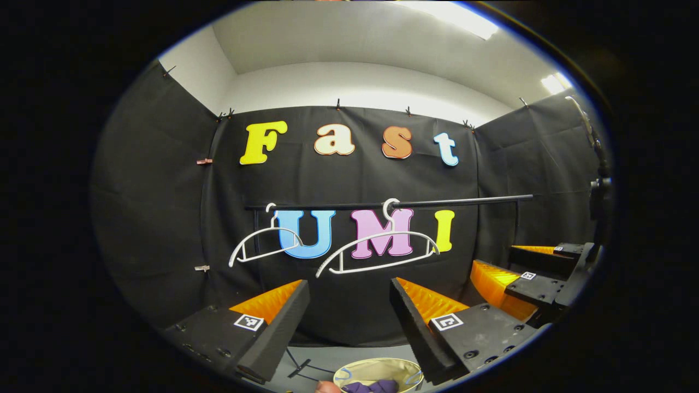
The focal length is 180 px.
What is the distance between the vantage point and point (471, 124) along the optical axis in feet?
3.87

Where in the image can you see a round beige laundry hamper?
[377, 361]

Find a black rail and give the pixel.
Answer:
[464,201]

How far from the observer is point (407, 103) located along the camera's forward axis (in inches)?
45.53

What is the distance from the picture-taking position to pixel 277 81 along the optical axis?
109.9 cm

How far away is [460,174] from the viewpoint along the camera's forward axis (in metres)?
1.00

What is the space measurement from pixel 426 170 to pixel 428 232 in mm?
431

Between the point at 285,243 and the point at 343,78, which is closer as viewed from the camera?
the point at 285,243

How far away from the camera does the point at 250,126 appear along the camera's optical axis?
939 millimetres

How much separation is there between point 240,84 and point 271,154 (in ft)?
3.70

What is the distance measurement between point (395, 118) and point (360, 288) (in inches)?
49.79

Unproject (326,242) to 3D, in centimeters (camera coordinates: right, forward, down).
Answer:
(-12.6, 92.4, 26.7)

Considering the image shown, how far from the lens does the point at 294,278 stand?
0.90 m

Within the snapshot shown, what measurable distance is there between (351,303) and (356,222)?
579 mm

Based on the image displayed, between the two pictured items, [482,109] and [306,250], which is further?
[482,109]

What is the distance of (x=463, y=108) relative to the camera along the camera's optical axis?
4.059 feet

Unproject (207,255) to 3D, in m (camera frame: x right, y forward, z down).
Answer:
(-0.899, 0.784, 0.400)

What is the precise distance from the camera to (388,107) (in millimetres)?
1125

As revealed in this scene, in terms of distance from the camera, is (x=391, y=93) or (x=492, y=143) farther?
(x=391, y=93)
